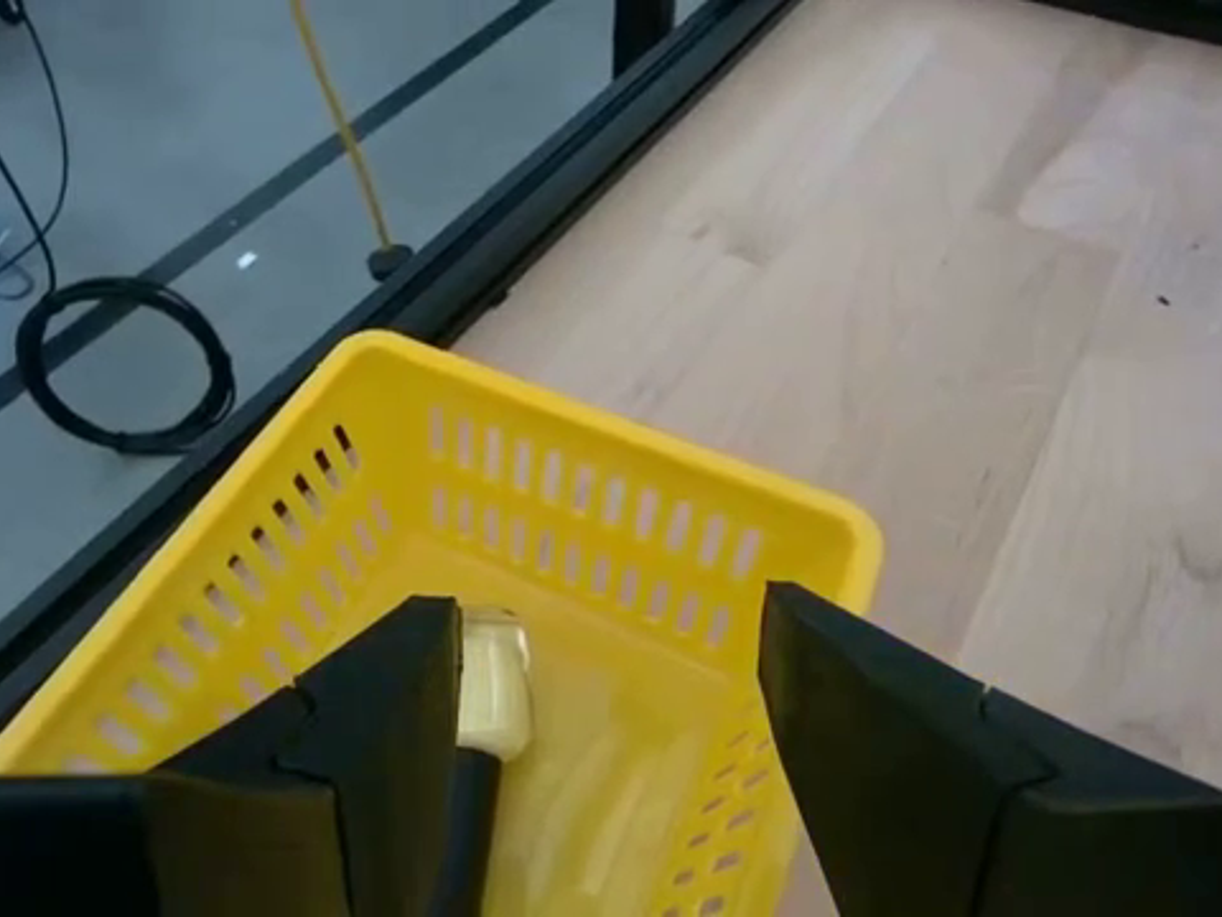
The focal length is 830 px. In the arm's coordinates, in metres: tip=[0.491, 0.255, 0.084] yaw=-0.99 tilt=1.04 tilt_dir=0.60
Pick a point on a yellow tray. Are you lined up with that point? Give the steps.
Yellow tray: at (576, 551)
Spot straight below the gripper: (592, 801)
Offset right in the picture ~ -0.002 m
Offset up in the picture ~ 0.047 m
Picture right, in the arm's axes = (cos(yaw), sin(yaw)) = (cos(-0.99), sin(-0.99)) = (0.549, -0.836)
Picture up, in the arm's axes = (-sin(yaw), cos(yaw)) = (0.836, 0.549)
Move = offset right * picture right + offset up * picture up = -0.002 * (0.549, -0.836) + 0.047 * (0.836, 0.549) = (0.038, 0.027) m
Target = tip + move = (0.491, 0.255) + (0.038, 0.027) = (0.529, 0.282) m
Length of the move = sqrt(0.038**2 + 0.027**2) = 0.047 m
Lined up (within 0.02 m)? 0.047 >= 0.02, so no
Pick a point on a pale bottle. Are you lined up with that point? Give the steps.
Pale bottle: at (490, 686)
Spot straight below the gripper: (592, 801)
Offset right in the picture ~ -0.020 m
Offset up in the picture ~ 0.018 m
Picture right, in the arm's axes = (cos(yaw), sin(yaw)) = (cos(-0.99), sin(-0.99)) = (0.549, -0.836)
Picture up, in the arm's axes = (-sin(yaw), cos(yaw)) = (0.836, 0.549)
Move = offset right * picture right + offset up * picture up = -0.020 * (0.549, -0.836) + 0.018 * (0.836, 0.549) = (0.004, 0.027) m
Target = tip + move = (0.491, 0.255) + (0.004, 0.027) = (0.495, 0.282) m
Length of the move = sqrt(0.004**2 + 0.027**2) = 0.027 m
Lined up (within 0.02 m)? 0.027 >= 0.02, so no
